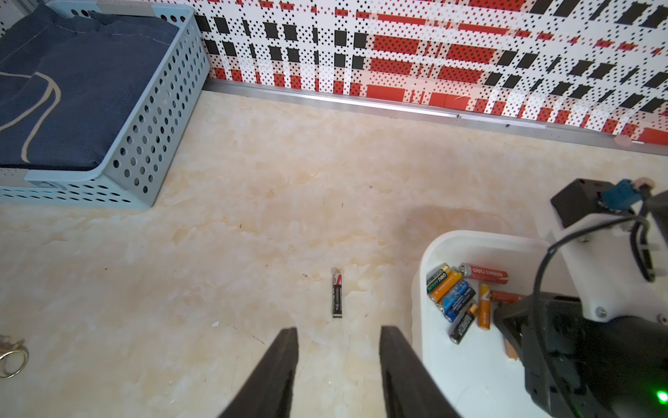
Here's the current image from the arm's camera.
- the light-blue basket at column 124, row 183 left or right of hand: Left
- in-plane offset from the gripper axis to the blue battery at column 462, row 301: 0.135 meters right, 0.111 meters down
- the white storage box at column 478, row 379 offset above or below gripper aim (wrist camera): 0.157 meters down
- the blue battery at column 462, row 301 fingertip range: 0.211 meters
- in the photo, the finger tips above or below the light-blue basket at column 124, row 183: Below
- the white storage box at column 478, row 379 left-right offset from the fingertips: 0.139 meters right
